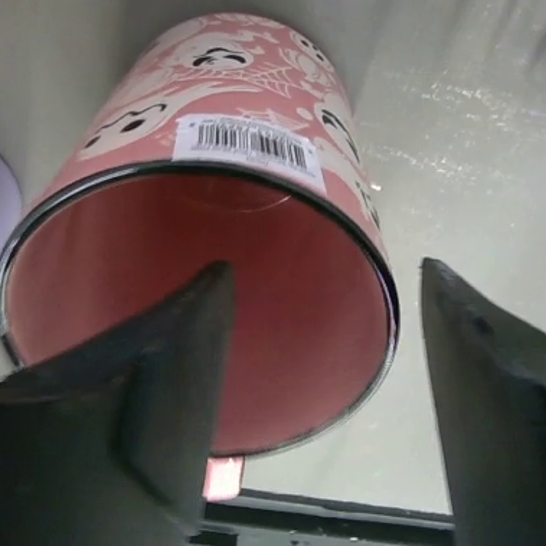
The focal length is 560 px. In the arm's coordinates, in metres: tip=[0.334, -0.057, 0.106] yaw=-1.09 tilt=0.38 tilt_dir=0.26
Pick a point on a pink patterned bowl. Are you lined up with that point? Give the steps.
Pink patterned bowl: at (219, 156)
Going straight down, the gripper lands at: (307, 143)
Gap right in the image ≈ -0.022 m
Gap up in the image ≈ 0.045 m, ignoring height (the point only appears below the landing spot because of the viewpoint)
Image right, in the arm's axes = (cos(yaw), sin(yaw)) = (cos(-1.09), sin(-1.09)) = (0.462, -0.887)
Image up, in the arm's axes = (-sin(yaw), cos(yaw)) = (0.887, 0.462)
Move = gap right × image right + gap up × image up = -0.022 × (0.462, -0.887) + 0.045 × (0.887, 0.462) = (0.030, 0.040) m
New position = tip + move = (0.334, -0.057) + (0.030, 0.040) = (0.364, -0.017) m
Length of the move = √(0.030² + 0.040²) = 0.050 m
Lined up (within 0.02 m)? 0.050 ≥ 0.02, so no
